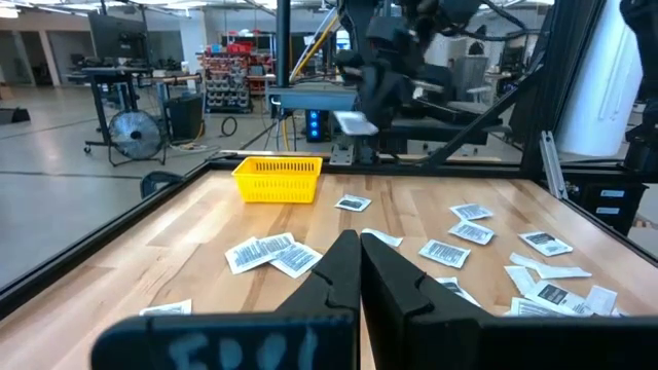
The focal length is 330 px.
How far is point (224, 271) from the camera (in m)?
0.395
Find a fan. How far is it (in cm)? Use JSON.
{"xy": [136, 130], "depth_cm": 282.1}
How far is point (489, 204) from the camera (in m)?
0.573
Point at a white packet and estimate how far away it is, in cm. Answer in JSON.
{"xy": [437, 251], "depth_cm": 44.0}
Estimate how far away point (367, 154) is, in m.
0.717
